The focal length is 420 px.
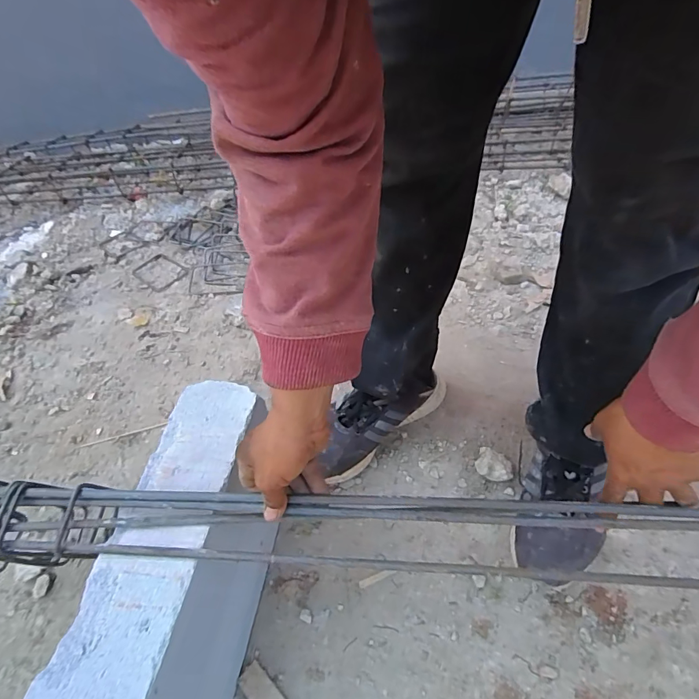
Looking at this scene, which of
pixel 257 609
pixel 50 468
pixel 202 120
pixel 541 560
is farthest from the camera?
pixel 202 120

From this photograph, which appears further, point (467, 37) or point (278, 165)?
point (467, 37)

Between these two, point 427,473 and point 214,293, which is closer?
point 427,473

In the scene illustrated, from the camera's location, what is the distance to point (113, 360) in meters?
0.88

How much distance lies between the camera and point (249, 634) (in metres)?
0.50

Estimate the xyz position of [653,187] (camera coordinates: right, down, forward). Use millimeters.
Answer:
(222, -117, 296)

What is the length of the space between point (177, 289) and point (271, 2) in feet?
3.00

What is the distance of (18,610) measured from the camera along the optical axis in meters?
0.57

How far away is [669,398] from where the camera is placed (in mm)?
266

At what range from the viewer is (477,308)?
0.87m

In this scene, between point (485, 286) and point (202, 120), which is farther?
point (202, 120)

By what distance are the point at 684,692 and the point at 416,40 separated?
680 mm

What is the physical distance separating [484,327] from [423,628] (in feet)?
1.80

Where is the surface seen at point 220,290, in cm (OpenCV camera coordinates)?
(-29.6, -13.3, 100.5)

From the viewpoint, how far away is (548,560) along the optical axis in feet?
1.55

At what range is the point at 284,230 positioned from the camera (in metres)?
0.28

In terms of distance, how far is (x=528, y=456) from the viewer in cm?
61.4

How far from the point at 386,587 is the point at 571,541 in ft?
0.79

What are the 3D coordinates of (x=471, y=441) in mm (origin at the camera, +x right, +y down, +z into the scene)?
(198, 149, 647)

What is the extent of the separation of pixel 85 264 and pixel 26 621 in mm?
867

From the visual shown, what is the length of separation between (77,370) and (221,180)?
2.536 feet

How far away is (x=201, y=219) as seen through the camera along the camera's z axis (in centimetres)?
120.9

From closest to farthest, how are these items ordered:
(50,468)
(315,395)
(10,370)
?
(315,395) → (50,468) → (10,370)
